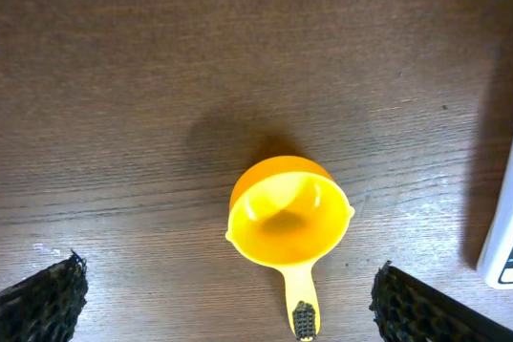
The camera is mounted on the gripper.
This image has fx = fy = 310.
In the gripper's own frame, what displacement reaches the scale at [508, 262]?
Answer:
Right 17.1 cm; down 6.3 cm; forward 7.6 cm.
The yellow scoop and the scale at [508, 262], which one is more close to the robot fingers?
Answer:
The yellow scoop.
